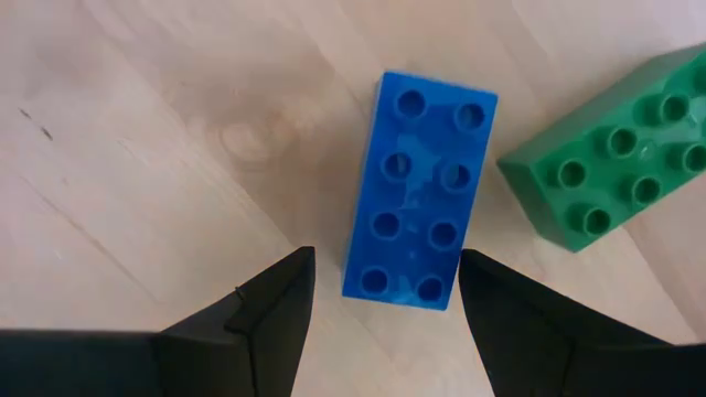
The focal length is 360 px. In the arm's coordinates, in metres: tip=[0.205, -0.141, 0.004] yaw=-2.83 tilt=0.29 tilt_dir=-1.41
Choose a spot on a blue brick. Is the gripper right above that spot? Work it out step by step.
Blue brick: pixel (419, 190)
Where the gripper would land: (389, 264)
Error right in the image ≈ 0.006 m
Error up in the image ≈ 0.023 m
Image right, in the arm's axes = (cos(yaw), sin(yaw)) = (cos(-2.83), sin(-2.83)) = (-0.952, -0.307)
Image up, in the arm's axes = (-sin(yaw), cos(yaw)) = (0.307, -0.952)
Move = error right × image right + error up × image up = 0.006 × (-0.952, -0.307) + 0.023 × (0.307, -0.952) = (0.001, -0.024) m
Goal = tip + move = (0.205, -0.141) + (0.001, -0.024) = (0.206, -0.165) m
Length of the move = √(0.001² + (-0.024)²) = 0.024 m
Lined up (within 0.02 m)? 0.024 ≥ 0.02, so no
